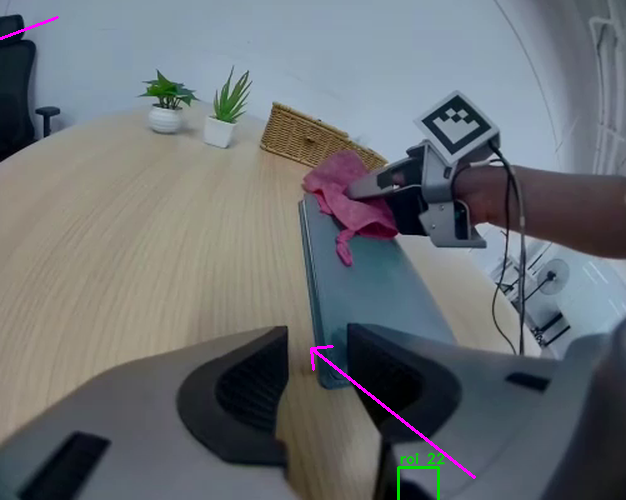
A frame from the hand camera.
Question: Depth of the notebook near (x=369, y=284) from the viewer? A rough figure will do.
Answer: 0.17 m

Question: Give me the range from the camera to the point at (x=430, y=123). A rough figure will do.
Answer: 0.15 m

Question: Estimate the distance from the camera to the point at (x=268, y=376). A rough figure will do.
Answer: 0.08 m

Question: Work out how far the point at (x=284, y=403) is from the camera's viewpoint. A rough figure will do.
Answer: 0.09 m

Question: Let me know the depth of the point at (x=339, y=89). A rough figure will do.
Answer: 0.68 m

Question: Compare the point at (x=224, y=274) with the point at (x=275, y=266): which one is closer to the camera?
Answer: the point at (x=224, y=274)

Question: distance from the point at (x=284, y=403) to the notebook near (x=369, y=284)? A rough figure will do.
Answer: 0.12 m

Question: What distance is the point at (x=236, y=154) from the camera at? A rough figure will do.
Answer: 0.29 m

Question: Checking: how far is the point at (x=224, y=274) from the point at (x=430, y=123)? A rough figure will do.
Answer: 0.24 m

